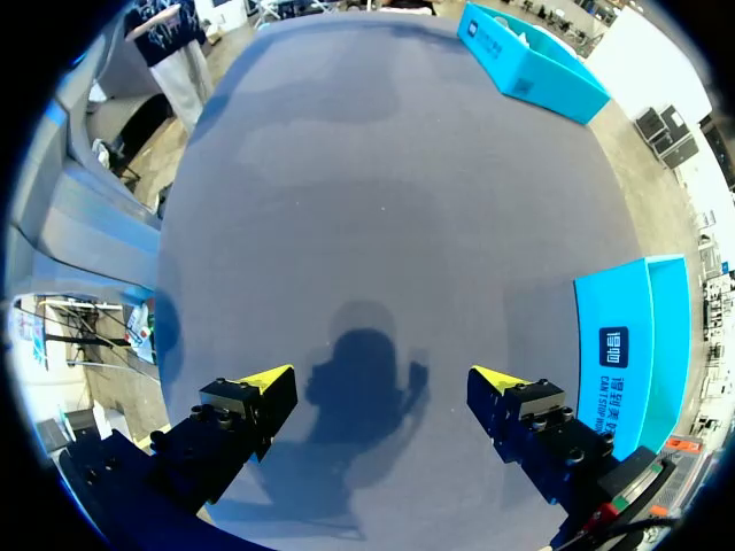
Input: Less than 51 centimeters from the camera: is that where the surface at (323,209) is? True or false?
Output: True.
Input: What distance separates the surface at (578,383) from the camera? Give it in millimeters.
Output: Estimated at 263 millimeters.
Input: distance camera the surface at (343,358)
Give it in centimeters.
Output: It's roughly 25.3 centimeters from the lens.
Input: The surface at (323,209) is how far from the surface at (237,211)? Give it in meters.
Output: That's roughly 0.124 meters.
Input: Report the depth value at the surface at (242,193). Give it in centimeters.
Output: Roughly 27.8 centimeters from the viewpoint.
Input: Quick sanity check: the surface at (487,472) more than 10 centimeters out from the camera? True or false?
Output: True.
